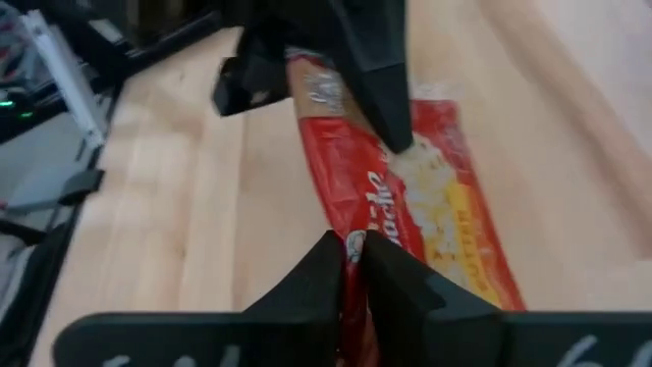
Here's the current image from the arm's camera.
Between point (514, 137) and point (351, 343), the object deeper in the scene is point (514, 137).
Between point (634, 72) and point (223, 207), the object deeper in the scene is point (223, 207).
Between point (76, 305) and point (232, 32), the object deeper in the scene is point (232, 32).
Point (393, 61) lies at roughly 5.1 inches from the camera.
In the real scene, point (514, 137) and point (393, 61) are separated by 3.8 inches, point to point.
